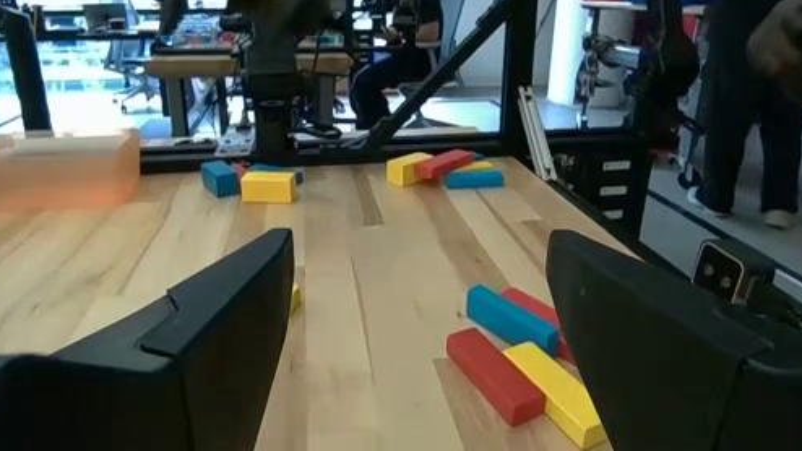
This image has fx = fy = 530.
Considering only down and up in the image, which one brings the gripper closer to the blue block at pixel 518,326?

Down

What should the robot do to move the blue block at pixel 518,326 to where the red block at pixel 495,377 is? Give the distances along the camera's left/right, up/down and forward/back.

Left by 2.6 cm, down by 1.7 cm and back by 4.5 cm

